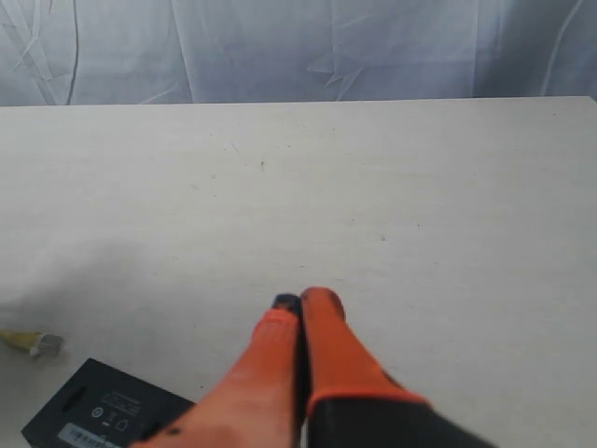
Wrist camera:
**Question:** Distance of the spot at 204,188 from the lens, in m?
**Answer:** 0.463 meters

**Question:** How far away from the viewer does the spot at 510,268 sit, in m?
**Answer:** 0.373 meters

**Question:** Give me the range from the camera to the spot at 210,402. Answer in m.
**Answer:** 0.071 meters

